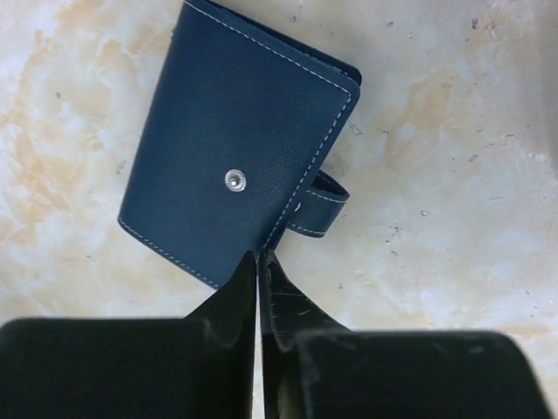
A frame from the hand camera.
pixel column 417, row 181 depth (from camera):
16 centimetres
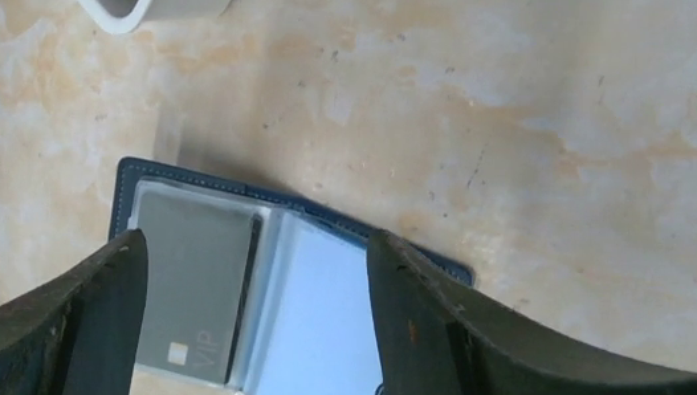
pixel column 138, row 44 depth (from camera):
27 centimetres
